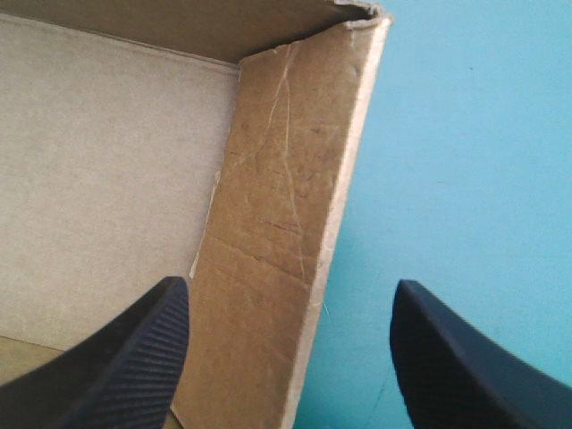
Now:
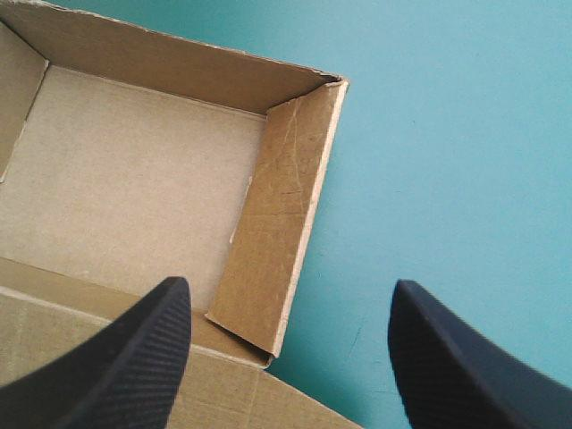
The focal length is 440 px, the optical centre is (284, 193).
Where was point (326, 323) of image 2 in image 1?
[338, 379]
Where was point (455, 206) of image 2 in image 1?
[526, 200]
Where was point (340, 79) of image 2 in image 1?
[374, 12]
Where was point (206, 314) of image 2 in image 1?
hidden
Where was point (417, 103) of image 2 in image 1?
[473, 36]
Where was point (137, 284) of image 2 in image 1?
[57, 333]
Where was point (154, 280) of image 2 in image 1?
[82, 325]
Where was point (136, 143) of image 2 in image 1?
[34, 115]
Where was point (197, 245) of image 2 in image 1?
[143, 273]
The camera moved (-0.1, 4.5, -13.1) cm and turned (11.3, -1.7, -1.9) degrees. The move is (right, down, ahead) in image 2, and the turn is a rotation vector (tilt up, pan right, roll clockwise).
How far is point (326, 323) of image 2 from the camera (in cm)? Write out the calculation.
Match in image 1: (338, 379)
Lens distortion: small
Corrected for the turn = (338, 379) rotated by (-11.3, 1.7, 1.9) degrees = (350, 496)
Shift in y = 496 - 323 = 173 px
Pixels from centre = 496 - 193 = 303 px
Depth = (focal length · move down - pixels from centre · move ahead) / shift = (440 · 4.5 - 303 · (-13.1)) / 173 = (1980 - (-3969.3)) / 173 = 5949.3 / 173 = 34.4 cm
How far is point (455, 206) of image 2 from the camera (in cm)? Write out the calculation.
Match in image 1: (526, 200)
Lens distortion: small
Corrected for the turn = (526, 200) rotated by (-11.3, 1.7, 1.9) degrees = (548, 298)
Shift in x = 548 - 455 = 93 px
Pixels from centre = 548 - 284 = 264 px
Depth = (focal length · move right - pixels from centre · move ahead) / shift = (440 · (-0.1) - 264 · (-13.1)) / 93 = (-44 - (-3458.4)) / 93 = 3414.4 / 93 = 36.7 cm
